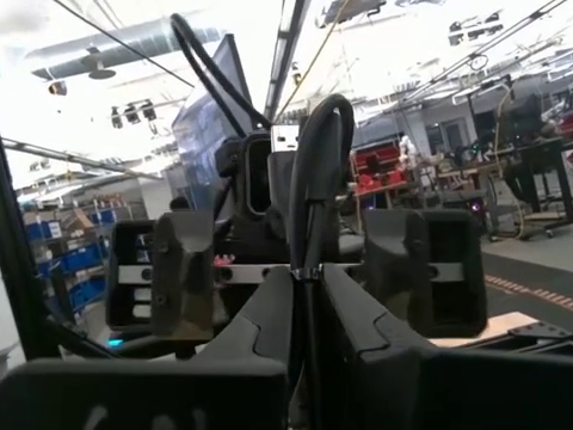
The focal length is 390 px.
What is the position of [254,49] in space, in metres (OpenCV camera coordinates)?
(-0.353, -1.803, 4.184)

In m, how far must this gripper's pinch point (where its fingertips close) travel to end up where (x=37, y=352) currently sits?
0.537

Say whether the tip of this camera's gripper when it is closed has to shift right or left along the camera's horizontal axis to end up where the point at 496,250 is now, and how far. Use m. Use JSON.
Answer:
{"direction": "right", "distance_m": 2.437}

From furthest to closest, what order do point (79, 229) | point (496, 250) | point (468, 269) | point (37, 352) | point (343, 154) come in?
point (496, 250) > point (79, 229) > point (37, 352) > point (468, 269) > point (343, 154)

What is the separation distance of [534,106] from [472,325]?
232.56 inches

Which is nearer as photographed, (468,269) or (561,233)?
(468,269)

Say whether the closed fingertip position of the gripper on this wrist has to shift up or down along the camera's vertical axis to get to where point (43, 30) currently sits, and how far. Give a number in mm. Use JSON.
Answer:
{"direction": "up", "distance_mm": 1583}

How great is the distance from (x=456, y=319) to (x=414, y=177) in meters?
5.432

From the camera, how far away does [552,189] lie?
5.124 metres

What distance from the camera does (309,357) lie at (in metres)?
0.092

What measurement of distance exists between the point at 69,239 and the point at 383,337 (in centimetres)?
465.6

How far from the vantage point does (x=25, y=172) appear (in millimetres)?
3804

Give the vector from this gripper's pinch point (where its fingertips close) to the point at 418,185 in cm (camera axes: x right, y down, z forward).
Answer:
(176.0, -41.2, 522.8)

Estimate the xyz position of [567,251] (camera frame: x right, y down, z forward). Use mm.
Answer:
(2785, 364, 4022)

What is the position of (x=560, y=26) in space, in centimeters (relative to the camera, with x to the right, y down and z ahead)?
(330.1, -227.7, 489.9)

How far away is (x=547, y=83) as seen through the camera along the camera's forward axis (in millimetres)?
5014

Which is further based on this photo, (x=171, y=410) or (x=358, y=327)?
(x=358, y=327)

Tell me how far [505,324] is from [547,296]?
282.8cm

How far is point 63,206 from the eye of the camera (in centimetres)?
405.4

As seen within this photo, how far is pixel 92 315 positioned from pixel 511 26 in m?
6.030

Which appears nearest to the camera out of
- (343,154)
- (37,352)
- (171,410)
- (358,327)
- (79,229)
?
(171,410)

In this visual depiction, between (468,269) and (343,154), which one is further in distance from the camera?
(468,269)

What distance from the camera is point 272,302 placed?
0.080 metres

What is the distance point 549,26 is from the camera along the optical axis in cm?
491.9

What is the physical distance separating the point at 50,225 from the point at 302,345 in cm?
459.3

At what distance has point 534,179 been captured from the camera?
16.894 ft

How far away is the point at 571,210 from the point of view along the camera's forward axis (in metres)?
5.048
